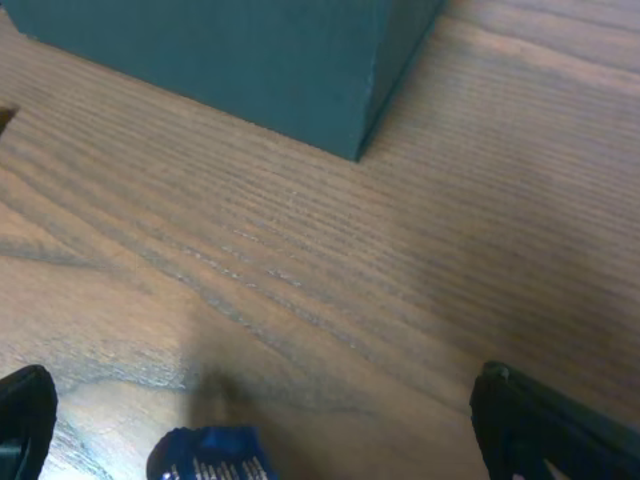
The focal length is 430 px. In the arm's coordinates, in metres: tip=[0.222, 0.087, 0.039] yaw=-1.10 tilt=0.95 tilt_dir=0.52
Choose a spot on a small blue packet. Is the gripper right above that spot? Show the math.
Small blue packet: pixel (215, 452)
Going straight down, the gripper lands at: (270, 424)
Offset right in the image ≈ -0.015 m
Offset up in the image ≈ -0.009 m
Image right, in the arm's axes = (cos(yaw), sin(yaw)) = (cos(-1.10), sin(-1.10)) = (0.454, -0.891)
Image up, in the arm's axes = (-sin(yaw), cos(yaw)) = (0.891, 0.454)
Move = offset right × image right + offset up × image up = -0.015 × (0.454, -0.891) + (-0.009) × (0.891, 0.454) = (-0.015, 0.009) m
New position = tip + move = (0.222, 0.087) + (-0.015, 0.009) = (0.207, 0.096) m
Distance to move = √((-0.015)² + 0.009²) = 0.017 m
Lined up (within 0.02 m)? 0.017 < 0.02, so yes
